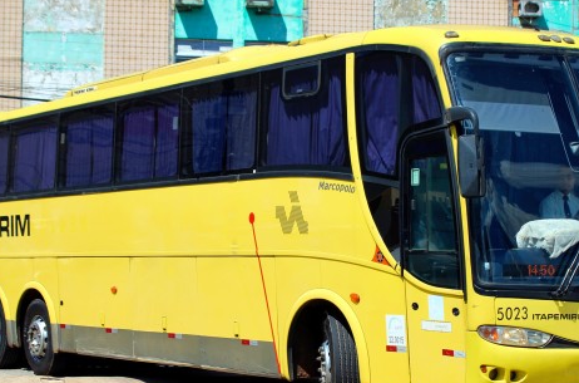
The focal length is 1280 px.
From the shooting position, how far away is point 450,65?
33.4ft

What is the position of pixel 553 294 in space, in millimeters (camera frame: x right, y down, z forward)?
(1987, 774, 9618)

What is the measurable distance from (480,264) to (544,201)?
724mm

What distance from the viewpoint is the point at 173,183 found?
1359cm

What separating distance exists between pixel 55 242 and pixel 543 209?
308 inches

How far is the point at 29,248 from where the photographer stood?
16455 millimetres

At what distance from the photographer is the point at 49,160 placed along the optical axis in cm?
1616

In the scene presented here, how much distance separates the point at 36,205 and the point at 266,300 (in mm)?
5155

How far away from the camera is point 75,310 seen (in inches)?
615

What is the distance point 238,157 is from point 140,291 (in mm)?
2550

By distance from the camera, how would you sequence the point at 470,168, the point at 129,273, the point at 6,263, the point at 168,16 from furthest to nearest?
the point at 168,16
the point at 6,263
the point at 129,273
the point at 470,168

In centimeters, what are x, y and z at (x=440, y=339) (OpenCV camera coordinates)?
(117, 115, 993)

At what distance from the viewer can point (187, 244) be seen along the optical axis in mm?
13429

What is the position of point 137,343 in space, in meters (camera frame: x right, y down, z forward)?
(-1.71, 1.70, 14.42)

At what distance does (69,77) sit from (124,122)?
1856 cm

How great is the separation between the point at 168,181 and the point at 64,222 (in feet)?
8.43

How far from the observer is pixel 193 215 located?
13257 millimetres

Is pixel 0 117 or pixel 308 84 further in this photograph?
pixel 0 117

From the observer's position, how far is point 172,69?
47.0 ft

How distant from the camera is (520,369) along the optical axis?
9510mm

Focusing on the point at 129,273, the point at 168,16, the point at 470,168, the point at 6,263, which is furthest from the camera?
the point at 168,16

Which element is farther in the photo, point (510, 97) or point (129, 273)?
point (129, 273)

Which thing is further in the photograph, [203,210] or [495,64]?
[203,210]
